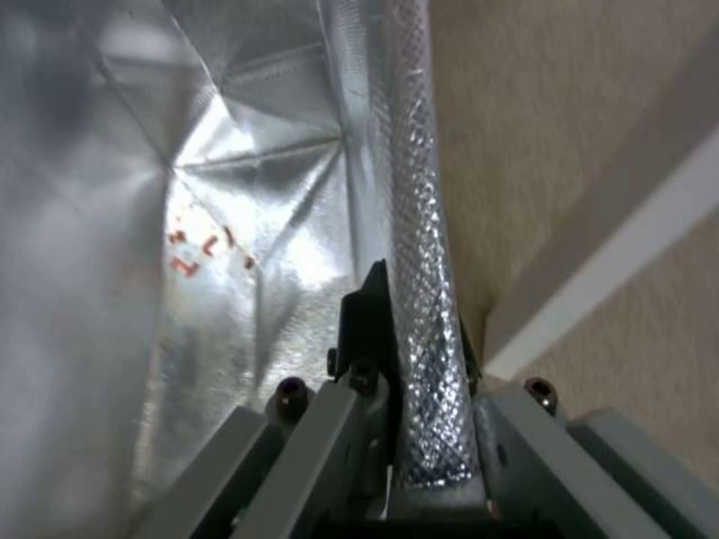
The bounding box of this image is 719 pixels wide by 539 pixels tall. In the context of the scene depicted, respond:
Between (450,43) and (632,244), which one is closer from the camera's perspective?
(632,244)

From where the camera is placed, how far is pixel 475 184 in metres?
0.401

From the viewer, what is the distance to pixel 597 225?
199 mm

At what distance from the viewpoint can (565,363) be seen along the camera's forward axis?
1.153ft

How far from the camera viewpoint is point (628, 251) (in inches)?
7.23

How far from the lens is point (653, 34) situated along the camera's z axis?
551mm

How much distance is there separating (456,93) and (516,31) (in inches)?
6.04

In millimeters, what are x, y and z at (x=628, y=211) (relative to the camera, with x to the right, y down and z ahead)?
(130, -22, 172)

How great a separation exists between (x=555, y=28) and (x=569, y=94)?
0.111 metres

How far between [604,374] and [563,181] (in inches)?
6.74

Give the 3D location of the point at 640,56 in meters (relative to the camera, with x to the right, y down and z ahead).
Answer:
(0.419, -0.242, 0.528)

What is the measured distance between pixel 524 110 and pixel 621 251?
31.6 centimetres

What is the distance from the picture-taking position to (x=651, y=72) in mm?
516

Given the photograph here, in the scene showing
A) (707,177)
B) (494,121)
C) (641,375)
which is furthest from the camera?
(494,121)

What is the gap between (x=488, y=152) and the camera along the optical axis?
0.421m

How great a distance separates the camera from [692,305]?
368 millimetres

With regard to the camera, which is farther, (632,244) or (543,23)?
(543,23)

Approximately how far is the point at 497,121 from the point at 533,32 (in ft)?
0.559

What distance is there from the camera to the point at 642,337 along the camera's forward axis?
35.2 centimetres

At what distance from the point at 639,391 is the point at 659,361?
3.5cm

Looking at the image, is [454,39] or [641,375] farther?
[454,39]

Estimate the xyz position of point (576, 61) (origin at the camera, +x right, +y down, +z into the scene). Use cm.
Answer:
(31.0, -22.7, 50.8)

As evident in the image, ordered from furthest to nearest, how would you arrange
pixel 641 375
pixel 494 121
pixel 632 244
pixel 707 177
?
pixel 494 121, pixel 641 375, pixel 632 244, pixel 707 177
